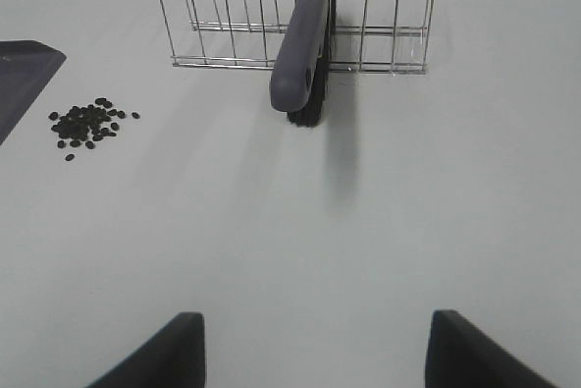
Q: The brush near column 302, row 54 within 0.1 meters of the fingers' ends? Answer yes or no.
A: No.
